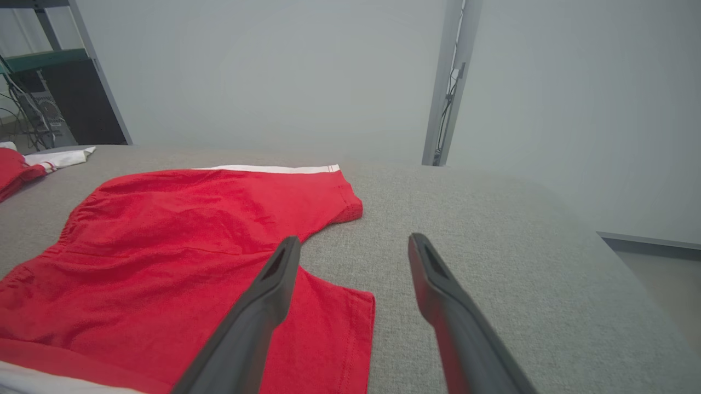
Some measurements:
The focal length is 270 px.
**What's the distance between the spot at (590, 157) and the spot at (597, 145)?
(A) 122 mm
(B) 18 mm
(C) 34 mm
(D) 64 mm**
(C) 34 mm

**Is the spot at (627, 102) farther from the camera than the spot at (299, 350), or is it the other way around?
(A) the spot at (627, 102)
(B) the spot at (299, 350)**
(A) the spot at (627, 102)

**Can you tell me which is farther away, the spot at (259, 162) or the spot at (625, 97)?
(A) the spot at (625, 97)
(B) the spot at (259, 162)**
(A) the spot at (625, 97)

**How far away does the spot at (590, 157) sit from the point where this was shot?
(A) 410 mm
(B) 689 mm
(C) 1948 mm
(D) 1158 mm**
(B) 689 mm

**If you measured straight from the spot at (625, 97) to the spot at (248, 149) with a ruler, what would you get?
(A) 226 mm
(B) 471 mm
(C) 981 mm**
(C) 981 mm

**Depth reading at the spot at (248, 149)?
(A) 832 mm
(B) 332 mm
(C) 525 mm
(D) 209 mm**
(A) 832 mm

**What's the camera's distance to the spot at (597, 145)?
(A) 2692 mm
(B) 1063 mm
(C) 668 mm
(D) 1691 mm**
(C) 668 mm

